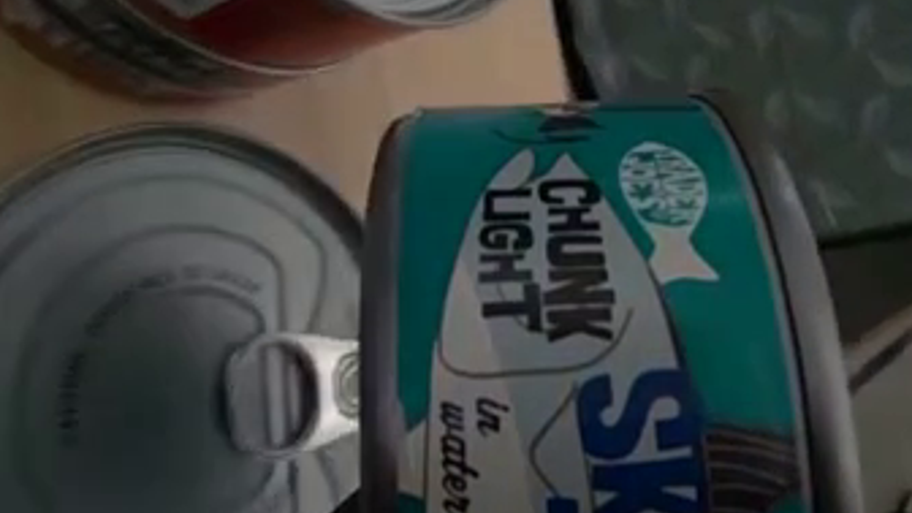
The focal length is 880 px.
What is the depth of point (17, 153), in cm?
14.5
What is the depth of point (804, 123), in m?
1.55
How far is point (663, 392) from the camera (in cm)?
6.6
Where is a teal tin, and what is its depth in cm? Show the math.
Location: (612, 498)
Opposite edges: (365, 464), (853, 439)
Size in the image = √((853 − 365)² + (464 − 439)²) = 489 px
True size ≈ 3.6 cm
Distance from the camera = focal length × true size / size in the image = 880 × 3.6 / 489 = 6.5 cm
